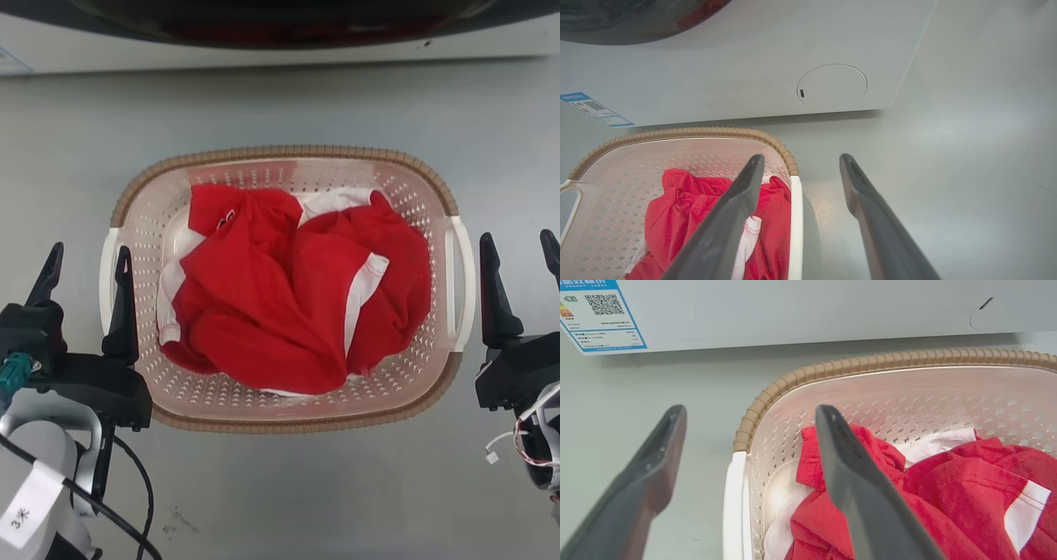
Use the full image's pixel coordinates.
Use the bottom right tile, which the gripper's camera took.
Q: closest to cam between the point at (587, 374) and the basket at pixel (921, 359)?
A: The nearer one is the basket at pixel (921, 359).
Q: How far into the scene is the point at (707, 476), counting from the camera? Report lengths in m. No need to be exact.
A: Somewhere near 0.29 metres.
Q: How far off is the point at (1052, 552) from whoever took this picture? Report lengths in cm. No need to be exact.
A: It's about 25 centimetres away.
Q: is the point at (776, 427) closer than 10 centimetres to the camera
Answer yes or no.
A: no
